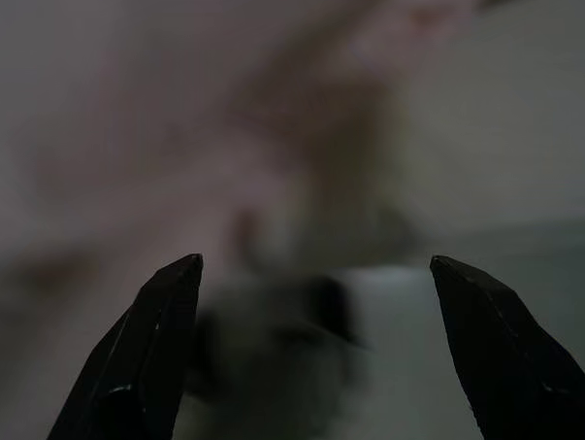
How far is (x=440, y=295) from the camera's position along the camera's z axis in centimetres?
10.9

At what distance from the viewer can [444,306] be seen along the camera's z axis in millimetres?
107

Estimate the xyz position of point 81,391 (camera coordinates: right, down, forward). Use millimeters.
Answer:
(-36, 29, 66)

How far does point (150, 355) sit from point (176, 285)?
2.1 centimetres

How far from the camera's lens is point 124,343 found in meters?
0.073

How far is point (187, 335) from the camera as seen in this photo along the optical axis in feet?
0.304

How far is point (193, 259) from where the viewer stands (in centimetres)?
11.2

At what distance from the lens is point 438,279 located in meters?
0.111

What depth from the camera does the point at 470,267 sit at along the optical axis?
0.102 m

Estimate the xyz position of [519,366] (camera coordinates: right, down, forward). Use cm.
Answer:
(4.1, 2.6, 7.1)

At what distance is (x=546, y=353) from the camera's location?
71mm

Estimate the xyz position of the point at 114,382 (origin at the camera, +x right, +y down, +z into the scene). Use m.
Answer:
(-0.029, 0.027, 0.065)

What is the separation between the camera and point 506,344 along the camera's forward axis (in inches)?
2.96
